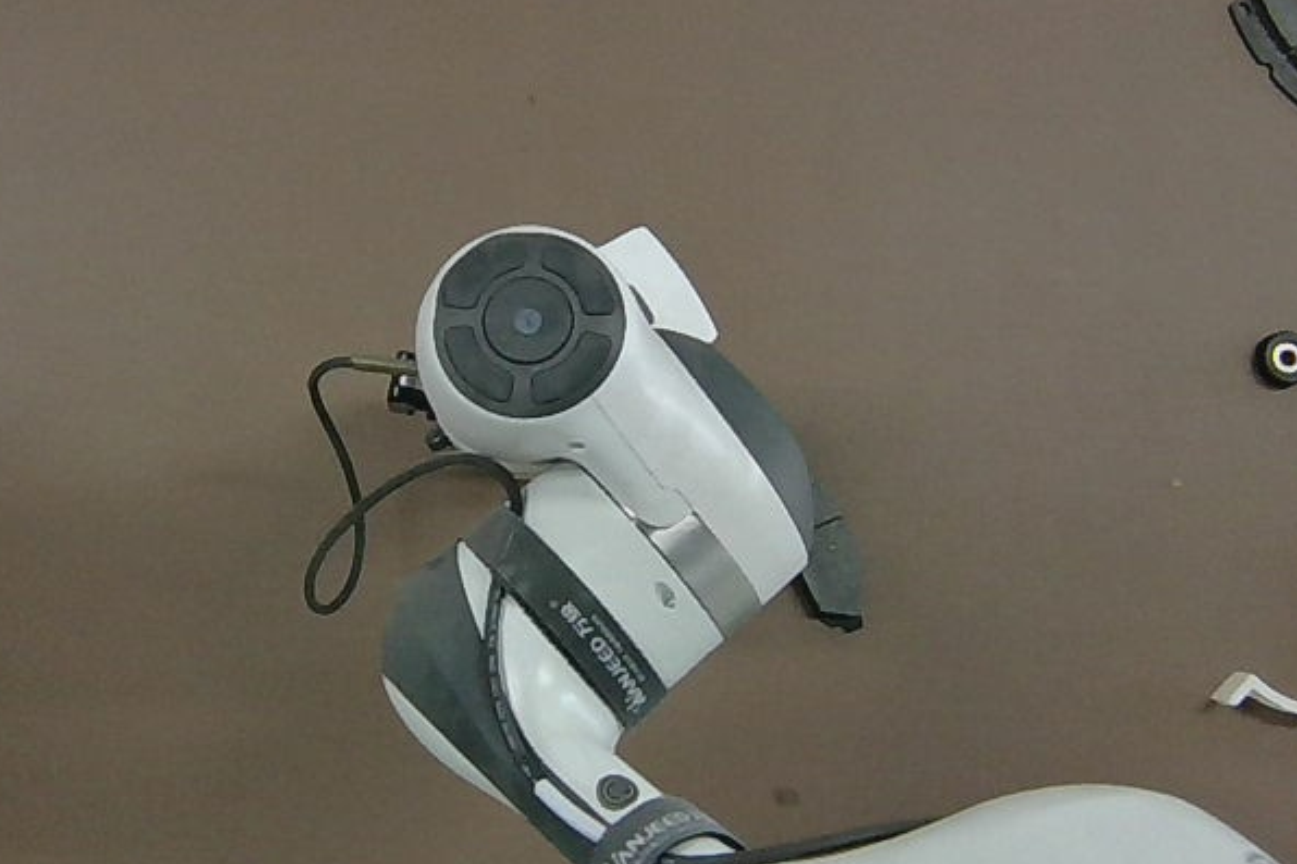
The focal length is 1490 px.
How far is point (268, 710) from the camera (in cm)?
85.3
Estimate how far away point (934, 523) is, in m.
0.867
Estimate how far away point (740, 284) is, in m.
0.891
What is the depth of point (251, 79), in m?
0.901
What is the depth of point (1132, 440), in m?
0.884
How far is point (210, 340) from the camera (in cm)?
88.6
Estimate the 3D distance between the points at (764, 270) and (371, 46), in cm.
27.4
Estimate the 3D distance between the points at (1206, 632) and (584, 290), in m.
0.527
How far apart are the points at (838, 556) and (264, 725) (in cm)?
34.4
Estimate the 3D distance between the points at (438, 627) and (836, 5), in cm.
53.5
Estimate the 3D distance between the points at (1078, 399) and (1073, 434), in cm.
2.1
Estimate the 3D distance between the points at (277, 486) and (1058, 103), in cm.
52.2
